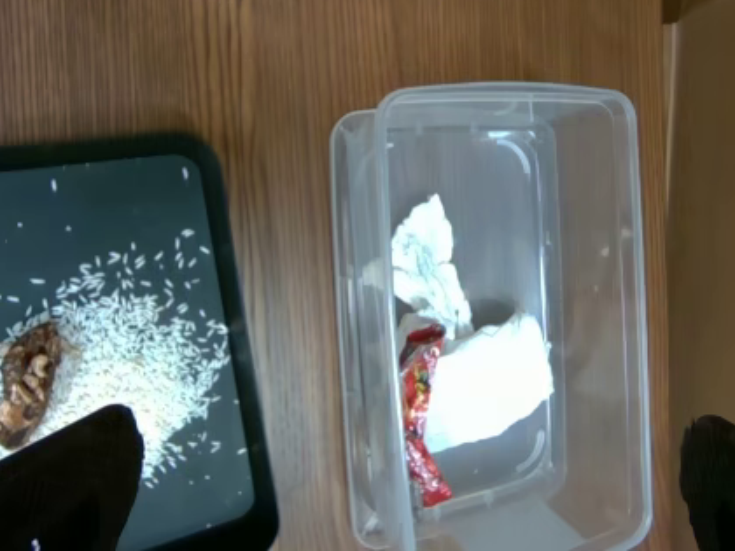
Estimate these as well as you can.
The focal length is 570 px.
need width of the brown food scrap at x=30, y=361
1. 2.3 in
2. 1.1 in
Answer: 2
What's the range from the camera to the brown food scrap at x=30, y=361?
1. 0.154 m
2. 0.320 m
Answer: 2
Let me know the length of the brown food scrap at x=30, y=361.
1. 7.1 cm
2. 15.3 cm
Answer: 1
